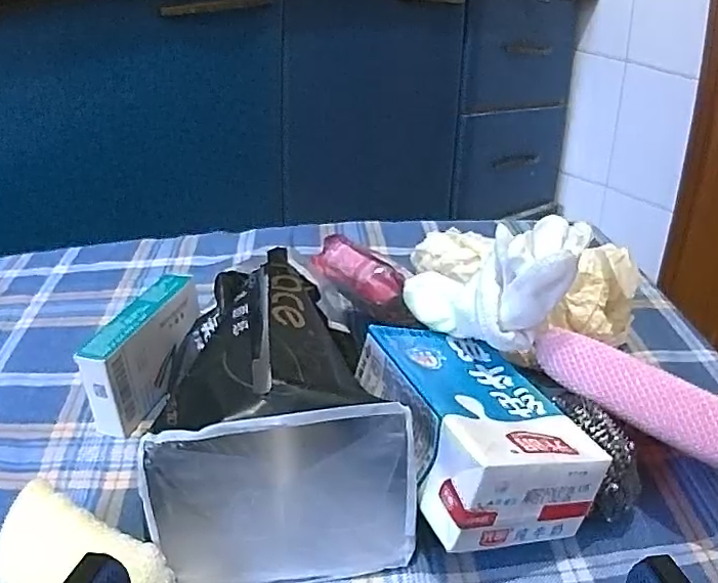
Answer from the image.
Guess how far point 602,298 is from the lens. It's 32.9 cm away.
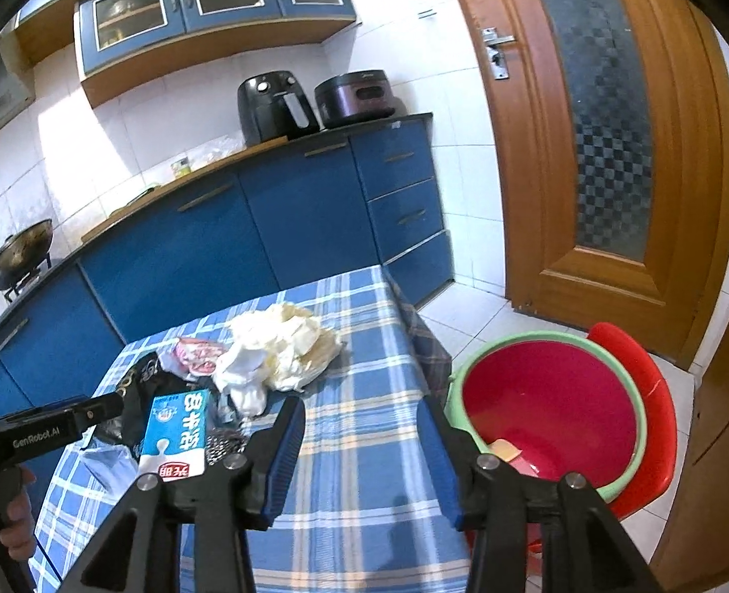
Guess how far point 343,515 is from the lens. It's 17.7 cm away.
